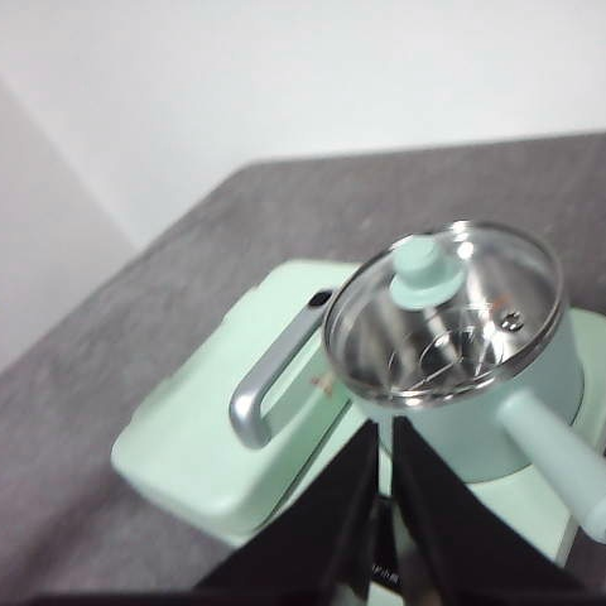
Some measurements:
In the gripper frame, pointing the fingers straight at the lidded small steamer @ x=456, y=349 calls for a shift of 5 cm to the right and 8 cm down.
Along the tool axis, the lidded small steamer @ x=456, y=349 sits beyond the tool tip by 22 cm.
